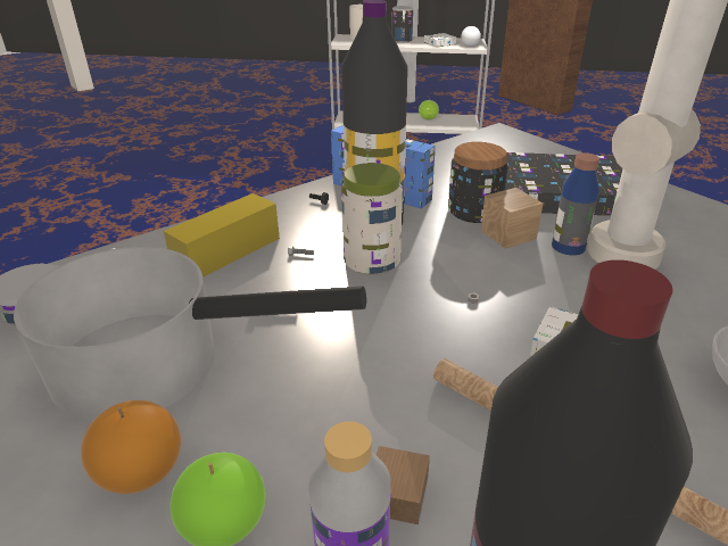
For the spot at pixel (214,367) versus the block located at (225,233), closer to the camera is the spot at pixel (214,367).
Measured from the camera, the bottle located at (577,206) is 30.3 in away.
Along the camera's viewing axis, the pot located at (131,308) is 27.4 in out.
